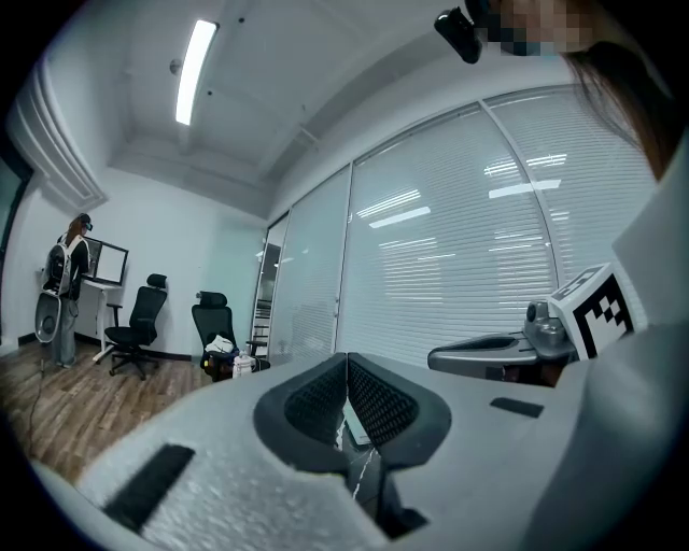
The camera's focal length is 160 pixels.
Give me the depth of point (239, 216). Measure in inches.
93.2 inches

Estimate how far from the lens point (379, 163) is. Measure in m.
1.080 meters

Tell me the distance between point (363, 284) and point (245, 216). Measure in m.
2.564 meters

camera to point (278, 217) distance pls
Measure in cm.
236.9 centimeters

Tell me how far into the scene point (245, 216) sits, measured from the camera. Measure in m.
2.445 meters

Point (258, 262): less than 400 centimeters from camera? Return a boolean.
true

